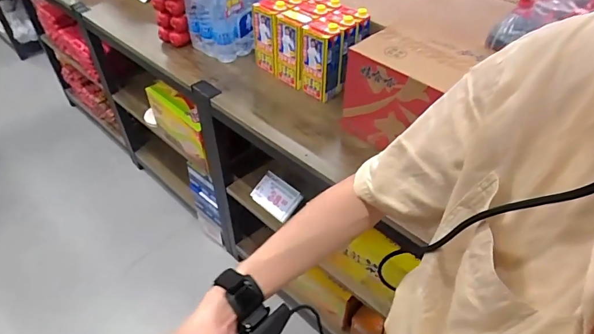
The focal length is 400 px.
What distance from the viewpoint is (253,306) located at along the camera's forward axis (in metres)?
0.43

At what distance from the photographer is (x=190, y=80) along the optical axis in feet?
4.25

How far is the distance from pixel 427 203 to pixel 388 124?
0.59 m

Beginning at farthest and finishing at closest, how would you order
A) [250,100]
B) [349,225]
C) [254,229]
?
1. [254,229]
2. [250,100]
3. [349,225]

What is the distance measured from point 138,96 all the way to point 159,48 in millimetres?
616

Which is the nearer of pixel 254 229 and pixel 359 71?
pixel 359 71

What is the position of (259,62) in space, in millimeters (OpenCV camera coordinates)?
(-123, -344, 1327)

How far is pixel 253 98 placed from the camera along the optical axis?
120.3 centimetres

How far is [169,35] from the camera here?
4.710ft

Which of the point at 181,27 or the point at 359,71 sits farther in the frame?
the point at 181,27

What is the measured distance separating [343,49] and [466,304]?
87.8cm

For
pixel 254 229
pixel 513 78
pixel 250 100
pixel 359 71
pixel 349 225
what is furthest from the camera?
pixel 254 229

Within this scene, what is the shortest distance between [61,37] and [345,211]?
2403 mm

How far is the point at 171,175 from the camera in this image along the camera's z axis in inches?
79.33

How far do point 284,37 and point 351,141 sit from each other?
0.37 m

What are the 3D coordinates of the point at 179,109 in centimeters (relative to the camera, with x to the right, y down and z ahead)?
(-42.7, -20.9, 146.3)

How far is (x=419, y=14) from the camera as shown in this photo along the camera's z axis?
4.445 feet

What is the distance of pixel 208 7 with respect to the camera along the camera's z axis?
1312 millimetres

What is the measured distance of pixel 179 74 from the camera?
1322 millimetres

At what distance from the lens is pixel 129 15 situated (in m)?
1.74

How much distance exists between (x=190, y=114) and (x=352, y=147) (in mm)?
702

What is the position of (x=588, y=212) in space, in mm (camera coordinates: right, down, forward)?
(179, 28, 246)

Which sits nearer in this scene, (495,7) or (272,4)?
(272,4)
